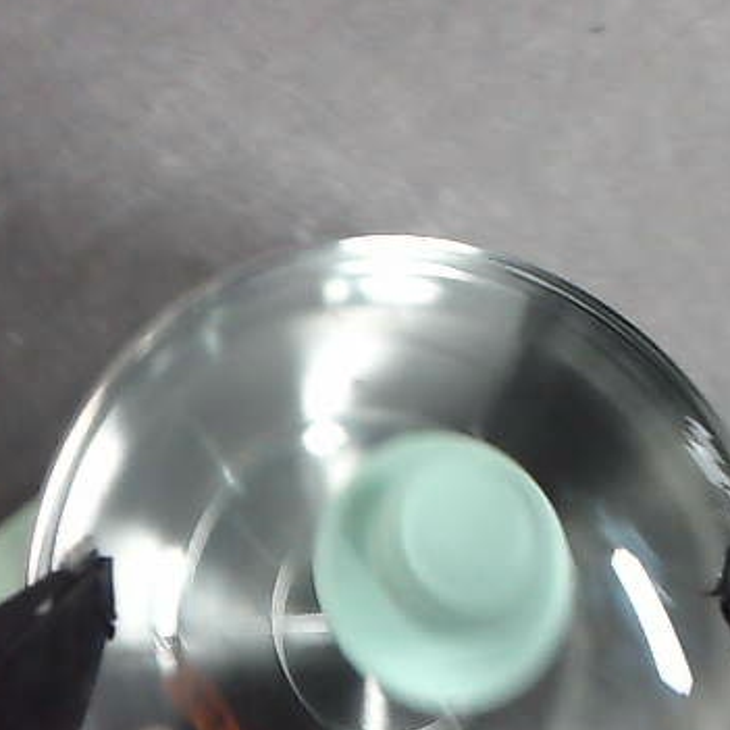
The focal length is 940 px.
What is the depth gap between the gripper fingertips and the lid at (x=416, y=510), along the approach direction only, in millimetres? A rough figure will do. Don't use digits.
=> thirty-seven millimetres
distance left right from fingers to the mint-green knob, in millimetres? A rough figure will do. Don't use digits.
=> two millimetres right
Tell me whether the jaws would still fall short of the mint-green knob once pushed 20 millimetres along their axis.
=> yes
